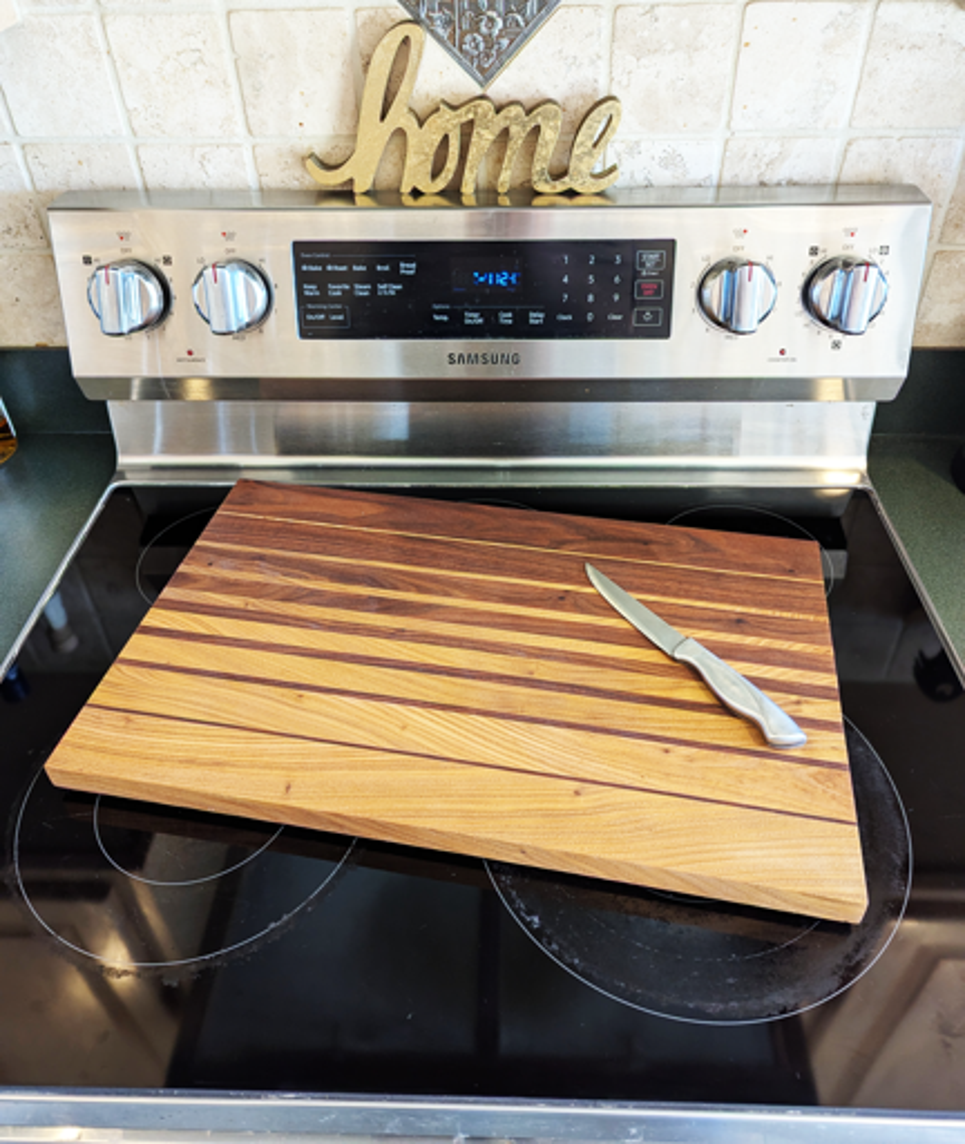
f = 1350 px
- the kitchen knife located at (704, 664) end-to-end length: 8.3 inches
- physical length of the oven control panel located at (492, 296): 29.4 inches
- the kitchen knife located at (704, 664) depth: 40.8 inches
